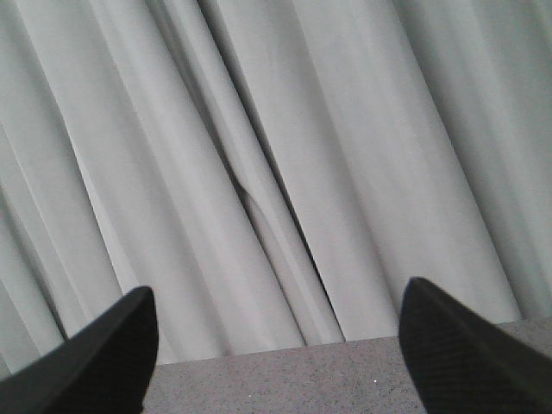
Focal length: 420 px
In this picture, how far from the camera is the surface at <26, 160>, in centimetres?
84.2cm

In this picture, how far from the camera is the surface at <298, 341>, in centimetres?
74.5cm

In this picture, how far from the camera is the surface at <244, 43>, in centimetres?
63.6cm

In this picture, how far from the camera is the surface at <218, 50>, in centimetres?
68.5cm

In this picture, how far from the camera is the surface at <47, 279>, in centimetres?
96.5cm

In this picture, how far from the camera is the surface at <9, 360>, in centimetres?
104.1cm

